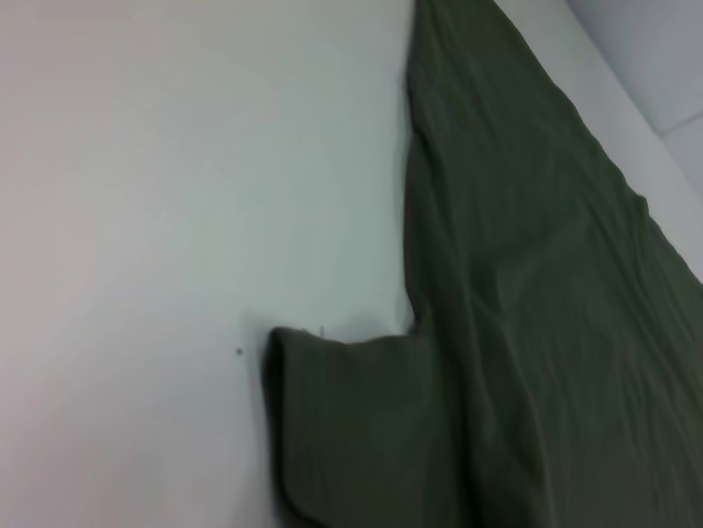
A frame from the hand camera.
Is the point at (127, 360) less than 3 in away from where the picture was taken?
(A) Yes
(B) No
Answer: B
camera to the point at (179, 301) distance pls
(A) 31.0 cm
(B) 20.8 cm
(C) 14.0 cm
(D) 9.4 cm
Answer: B
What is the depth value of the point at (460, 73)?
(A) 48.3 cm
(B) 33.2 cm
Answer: A
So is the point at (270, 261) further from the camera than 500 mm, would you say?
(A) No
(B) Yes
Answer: A
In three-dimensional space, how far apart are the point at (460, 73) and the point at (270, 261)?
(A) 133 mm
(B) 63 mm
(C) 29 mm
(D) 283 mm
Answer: D
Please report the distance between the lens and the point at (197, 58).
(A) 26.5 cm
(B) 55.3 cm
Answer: A
